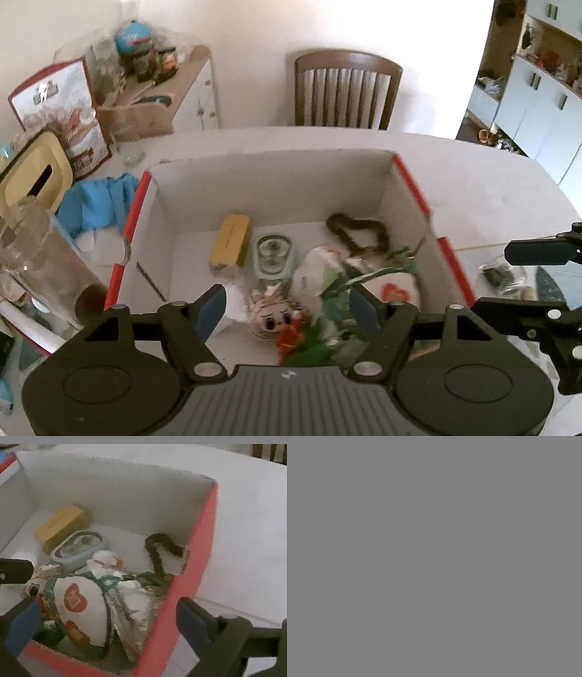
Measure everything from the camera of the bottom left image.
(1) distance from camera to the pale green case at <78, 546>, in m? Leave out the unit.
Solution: 0.351
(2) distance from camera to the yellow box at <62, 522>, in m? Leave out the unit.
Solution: 0.370
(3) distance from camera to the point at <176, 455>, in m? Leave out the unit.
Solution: 0.504
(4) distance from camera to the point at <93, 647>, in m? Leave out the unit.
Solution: 0.219
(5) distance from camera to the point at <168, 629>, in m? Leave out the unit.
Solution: 0.225
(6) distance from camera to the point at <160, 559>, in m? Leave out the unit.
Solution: 0.347
